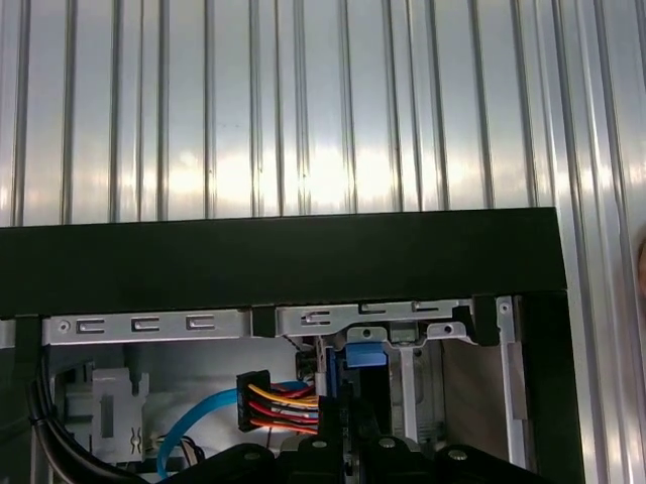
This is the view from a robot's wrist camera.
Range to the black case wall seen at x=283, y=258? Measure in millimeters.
Roughly 161 mm from the viewpoint.
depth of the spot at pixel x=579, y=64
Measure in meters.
0.366 m from the camera.
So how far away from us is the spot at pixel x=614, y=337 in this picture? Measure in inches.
The depth is 13.5 in.
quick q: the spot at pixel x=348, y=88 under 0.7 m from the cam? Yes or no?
yes
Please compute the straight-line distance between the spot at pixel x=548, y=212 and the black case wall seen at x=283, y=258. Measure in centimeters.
roughly 11.3 cm
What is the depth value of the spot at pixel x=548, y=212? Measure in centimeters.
16.7 cm.
